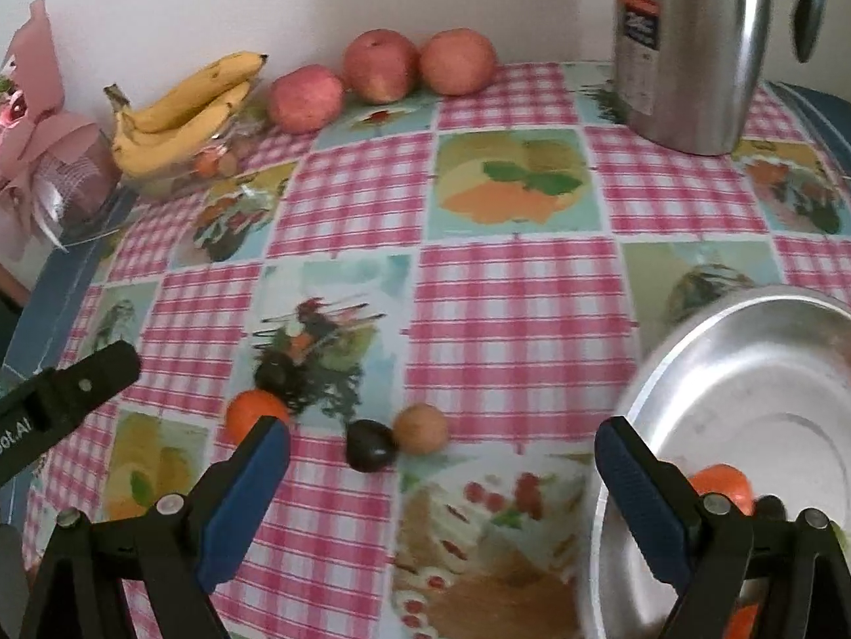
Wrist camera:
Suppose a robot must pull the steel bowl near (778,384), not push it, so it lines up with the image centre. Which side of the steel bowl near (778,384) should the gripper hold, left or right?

Left

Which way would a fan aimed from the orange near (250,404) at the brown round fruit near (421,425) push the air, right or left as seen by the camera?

Right

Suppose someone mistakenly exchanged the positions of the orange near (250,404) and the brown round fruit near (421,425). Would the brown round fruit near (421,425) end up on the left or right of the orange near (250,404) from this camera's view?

Left

